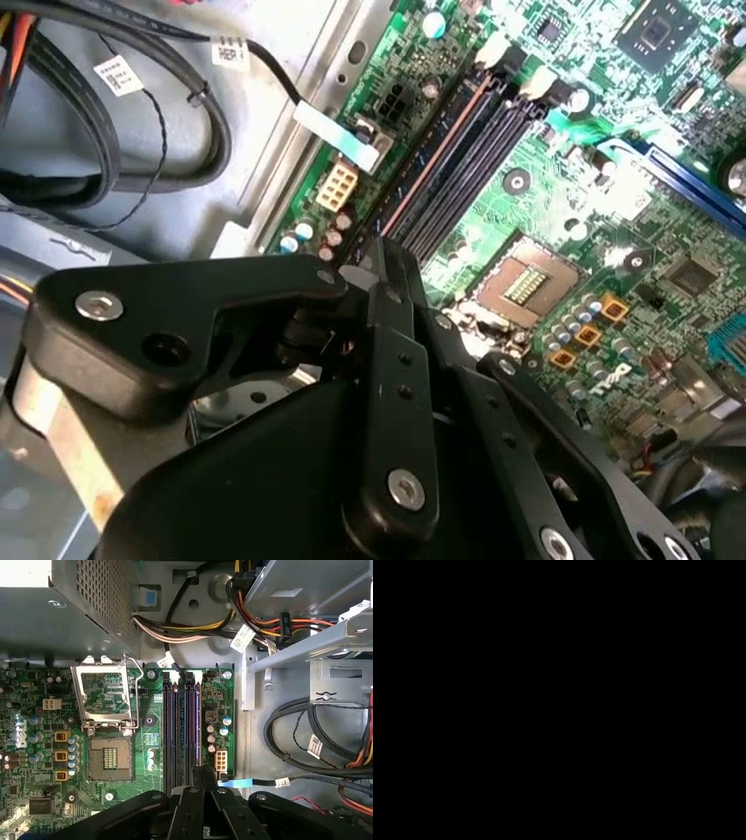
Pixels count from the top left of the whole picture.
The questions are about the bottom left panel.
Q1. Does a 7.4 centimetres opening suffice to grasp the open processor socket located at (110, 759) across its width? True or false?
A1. true

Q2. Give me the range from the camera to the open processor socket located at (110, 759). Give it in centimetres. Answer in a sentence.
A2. The range from the camera to the open processor socket located at (110, 759) is 22.1 centimetres.

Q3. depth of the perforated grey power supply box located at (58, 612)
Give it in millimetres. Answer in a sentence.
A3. Seen from the camera, the perforated grey power supply box located at (58, 612) lies at a depth of 99 millimetres.

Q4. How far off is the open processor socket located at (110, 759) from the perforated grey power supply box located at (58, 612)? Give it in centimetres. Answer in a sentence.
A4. The open processor socket located at (110, 759) lies at a distance from the perforated grey power supply box located at (58, 612) of about 15.4 centimetres.

